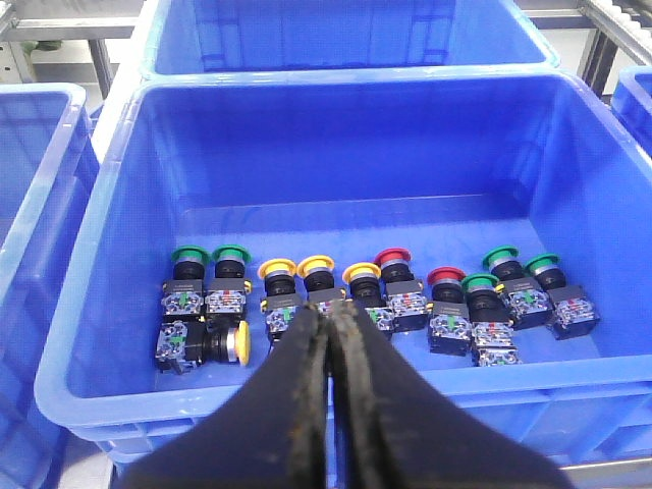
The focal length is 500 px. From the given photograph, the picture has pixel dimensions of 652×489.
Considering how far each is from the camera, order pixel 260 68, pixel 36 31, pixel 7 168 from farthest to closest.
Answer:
pixel 36 31 → pixel 260 68 → pixel 7 168

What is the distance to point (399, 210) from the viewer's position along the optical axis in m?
0.58

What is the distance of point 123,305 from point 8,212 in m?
0.27

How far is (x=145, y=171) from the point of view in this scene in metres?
0.44

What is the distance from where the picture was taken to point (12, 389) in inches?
12.55

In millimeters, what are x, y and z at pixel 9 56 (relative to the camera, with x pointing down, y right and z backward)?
(-351, -674, -1069)

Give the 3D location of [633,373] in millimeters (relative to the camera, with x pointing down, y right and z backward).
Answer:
(82, 166, -272)

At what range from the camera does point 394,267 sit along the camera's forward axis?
489 millimetres

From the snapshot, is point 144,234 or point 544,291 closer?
point 144,234

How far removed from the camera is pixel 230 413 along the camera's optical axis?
0.07 m

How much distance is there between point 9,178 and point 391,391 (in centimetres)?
55.9

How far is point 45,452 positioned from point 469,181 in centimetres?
47.9

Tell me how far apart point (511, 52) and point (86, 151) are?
47.8 centimetres

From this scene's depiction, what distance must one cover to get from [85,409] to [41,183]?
0.19 m

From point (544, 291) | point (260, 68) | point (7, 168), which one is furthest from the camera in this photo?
point (260, 68)

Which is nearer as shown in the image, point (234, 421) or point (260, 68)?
point (234, 421)

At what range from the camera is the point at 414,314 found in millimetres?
453

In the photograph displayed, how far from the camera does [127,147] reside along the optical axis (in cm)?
40.1

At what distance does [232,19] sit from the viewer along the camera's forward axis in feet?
2.44

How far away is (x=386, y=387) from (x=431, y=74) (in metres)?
0.46

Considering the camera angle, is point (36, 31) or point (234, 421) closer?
point (234, 421)

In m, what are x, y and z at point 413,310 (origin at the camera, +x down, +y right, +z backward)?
(0.080, 0.078, -0.455)

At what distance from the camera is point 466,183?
0.59 meters
